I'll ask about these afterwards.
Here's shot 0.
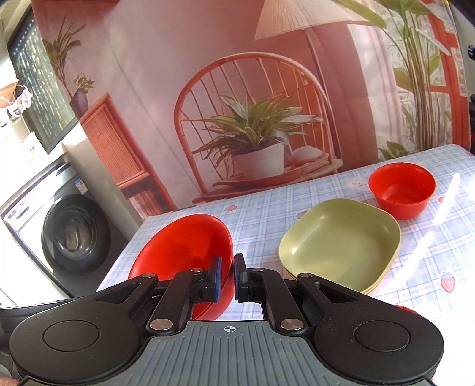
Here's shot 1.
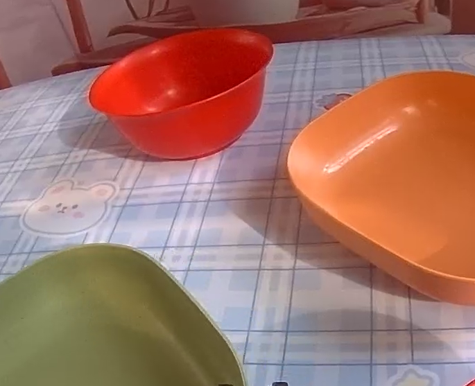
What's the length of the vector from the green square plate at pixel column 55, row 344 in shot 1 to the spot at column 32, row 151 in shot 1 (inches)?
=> 9.0 in
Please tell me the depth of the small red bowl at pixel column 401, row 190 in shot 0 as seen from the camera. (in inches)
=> 11.6 in
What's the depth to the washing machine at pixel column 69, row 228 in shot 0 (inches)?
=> 45.6 in
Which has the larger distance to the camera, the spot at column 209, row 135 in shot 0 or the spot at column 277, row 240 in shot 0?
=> the spot at column 209, row 135 in shot 0
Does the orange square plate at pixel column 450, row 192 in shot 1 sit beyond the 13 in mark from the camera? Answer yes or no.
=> no
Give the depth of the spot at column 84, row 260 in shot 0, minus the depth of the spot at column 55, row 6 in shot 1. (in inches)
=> 21.5 in
